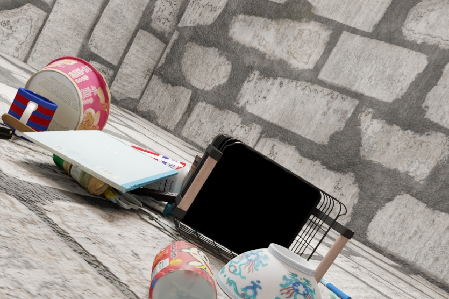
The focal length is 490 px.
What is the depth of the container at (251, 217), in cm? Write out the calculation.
Edge pixels: (190, 175), (333, 261)
Actual size across the view: about 25.5 cm
Size in pixels = sqrt((333 - 190)^2 + (261 - 175)^2) = 167 px
Depth = focal length * actual size / size in pixels = 490 * 25.5 / 167 = 74.8 cm
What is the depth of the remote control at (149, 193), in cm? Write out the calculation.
Edge pixels: (127, 191), (175, 201)
Actual size across the view: about 8.4 cm
Size in pixels = sqrt((175 - 127)^2 + (201 - 191)^2) = 49 px
Depth = focal length * actual size / size in pixels = 490 * 8.4 / 49 = 84.0 cm
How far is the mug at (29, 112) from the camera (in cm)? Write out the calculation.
Edge pixels: (12, 100), (51, 120)
Actual size across the view: about 7.8 cm
Size in pixels = sqrt((51 - 12)^2 + (120 - 100)^2) = 44 px
Depth = focal length * actual size / size in pixels = 490 * 7.8 / 44 = 86.9 cm
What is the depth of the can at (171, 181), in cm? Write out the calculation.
Edge pixels: (130, 146), (187, 166)
Actual size across the view: about 11.6 cm
Size in pixels = sqrt((187 - 130)^2 + (166 - 146)^2) = 60 px
Depth = focal length * actual size / size in pixels = 490 * 11.6 / 60 = 94.7 cm
